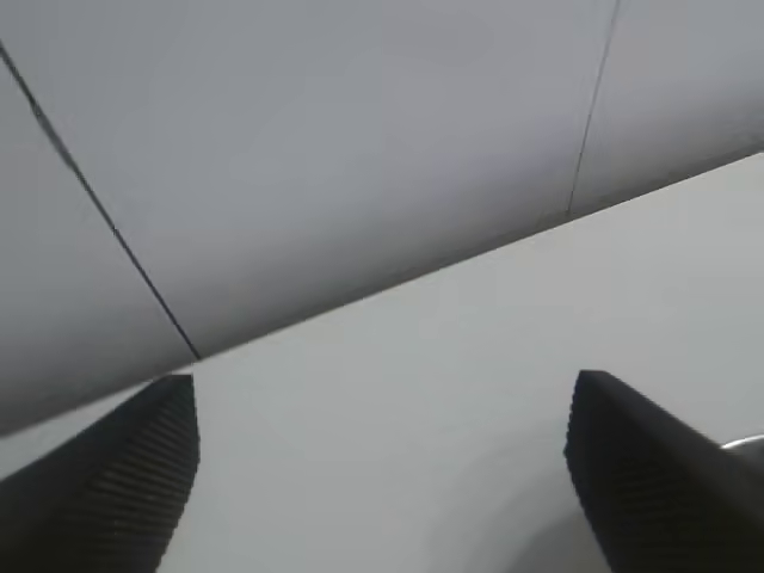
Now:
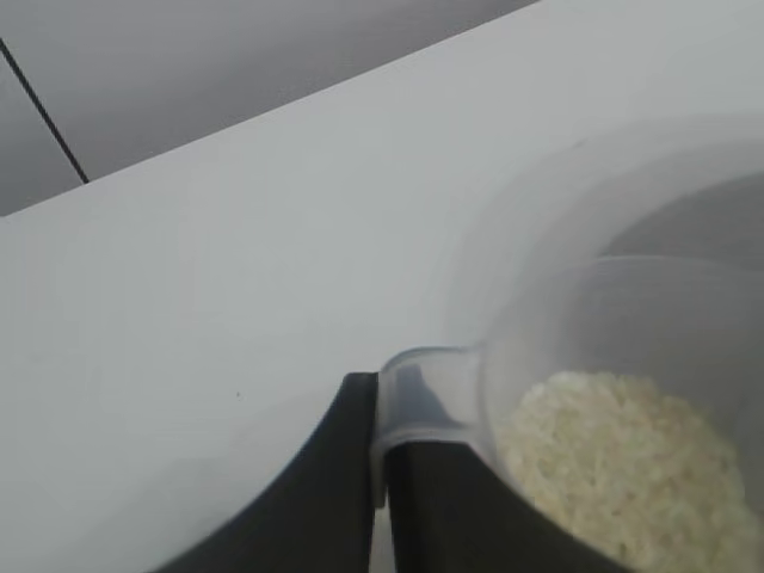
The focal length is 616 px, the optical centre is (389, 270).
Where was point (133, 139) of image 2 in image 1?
[217, 302]
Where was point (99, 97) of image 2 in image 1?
[197, 283]
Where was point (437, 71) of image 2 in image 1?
[452, 294]
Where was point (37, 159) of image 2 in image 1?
[147, 321]
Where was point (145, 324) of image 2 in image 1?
[229, 517]
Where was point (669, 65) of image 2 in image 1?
[618, 346]
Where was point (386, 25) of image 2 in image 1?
[421, 219]
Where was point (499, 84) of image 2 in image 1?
[495, 327]
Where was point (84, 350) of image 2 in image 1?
[190, 531]
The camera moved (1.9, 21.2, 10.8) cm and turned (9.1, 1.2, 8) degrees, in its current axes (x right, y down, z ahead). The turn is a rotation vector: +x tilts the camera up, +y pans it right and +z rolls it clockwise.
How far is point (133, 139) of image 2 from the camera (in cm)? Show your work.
Match in image 1: (217, 302)
Lens distortion: small
With the camera's turn undone = (217, 302) rotated by (-9.1, -1.2, -8) degrees = (212, 428)
Parallax in y = 428 - 139 = 289 px
Pixels from centre = 428 - 270 = 158 px
Depth = (focal length * move down - pixels from centre * move ahead) / parallax = (616 * 21.2 - 158 * 10.8) / 289 = (13059.2 - 1706.4) / 289 = 11352.8 / 289 = 39.3 cm
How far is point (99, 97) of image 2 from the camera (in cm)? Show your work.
Match in image 1: (197, 283)
Lens distortion: small
With the camera's turn undone = (197, 283) rotated by (-9.1, -1.2, -8) degrees = (190, 411)
Parallax in y = 411 - 97 = 314 px
Pixels from centre = 411 - 270 = 141 px
Depth = (focal length * move down - pixels from centre * move ahead) / parallax = (616 * 21.2 - 141 * 10.8) / 314 = (13059.2 - 1522.8) / 314 = 11536.4 / 314 = 36.7 cm
